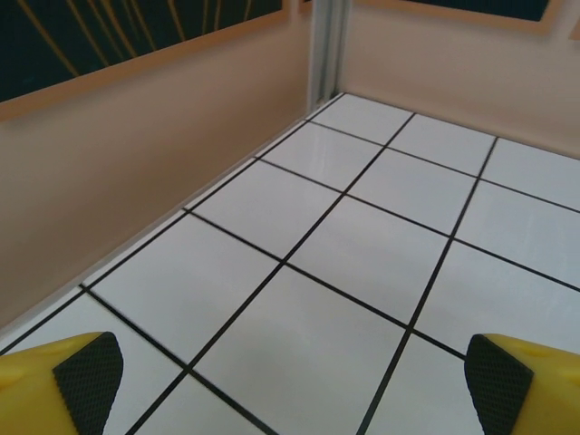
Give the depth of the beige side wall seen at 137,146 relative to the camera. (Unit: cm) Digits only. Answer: 30.3
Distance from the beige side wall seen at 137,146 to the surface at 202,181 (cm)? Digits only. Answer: 10.4
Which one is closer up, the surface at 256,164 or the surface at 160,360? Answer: surface at 160,360
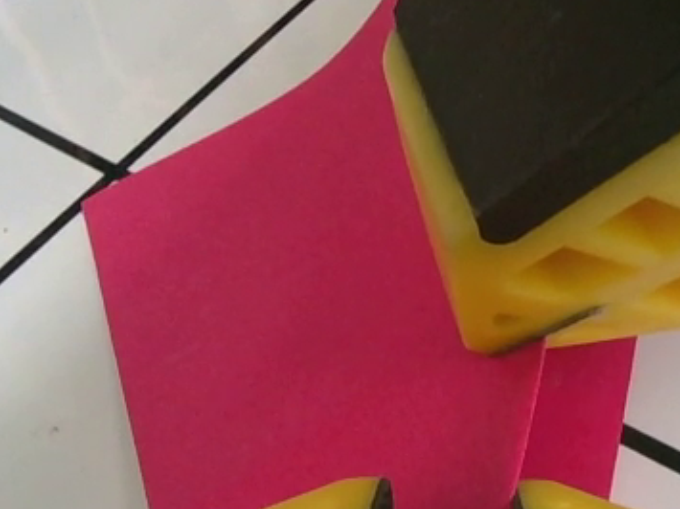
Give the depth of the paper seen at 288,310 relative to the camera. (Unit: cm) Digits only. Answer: 15.2
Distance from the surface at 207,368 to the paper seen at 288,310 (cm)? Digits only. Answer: 1.9
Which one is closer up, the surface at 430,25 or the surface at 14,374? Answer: surface at 430,25
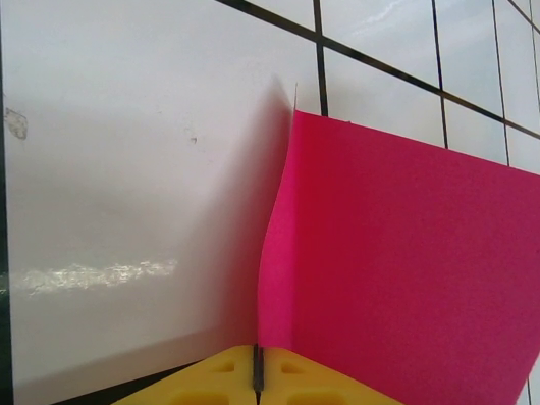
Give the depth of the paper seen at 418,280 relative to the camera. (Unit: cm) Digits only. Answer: 10.2
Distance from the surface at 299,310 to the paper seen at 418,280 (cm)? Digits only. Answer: 3.3
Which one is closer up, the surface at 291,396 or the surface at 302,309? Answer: surface at 291,396
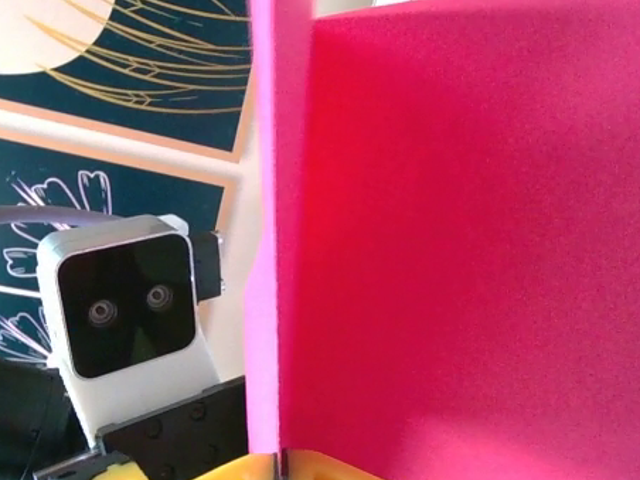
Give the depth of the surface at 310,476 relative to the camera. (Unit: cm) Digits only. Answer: 7.9
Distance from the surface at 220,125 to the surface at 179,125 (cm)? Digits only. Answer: 4.8
